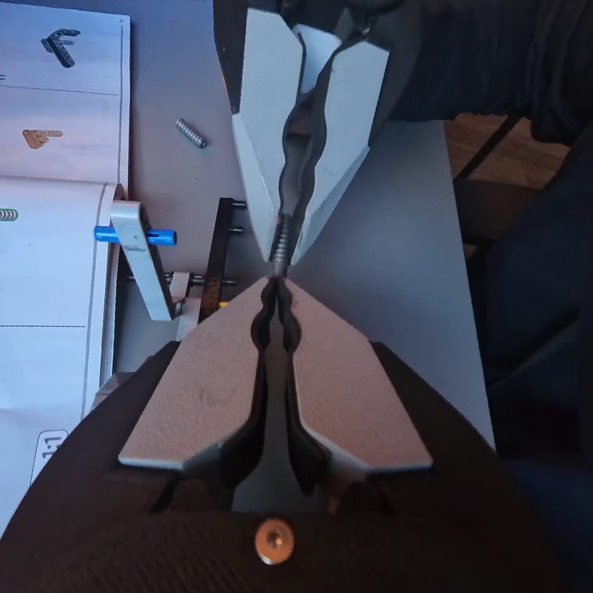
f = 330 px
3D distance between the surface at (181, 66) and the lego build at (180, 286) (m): 0.210
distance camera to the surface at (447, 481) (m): 0.062
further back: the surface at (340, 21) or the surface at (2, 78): surface at (2, 78)
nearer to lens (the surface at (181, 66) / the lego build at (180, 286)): lego build at (180, 286)
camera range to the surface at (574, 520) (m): 0.168
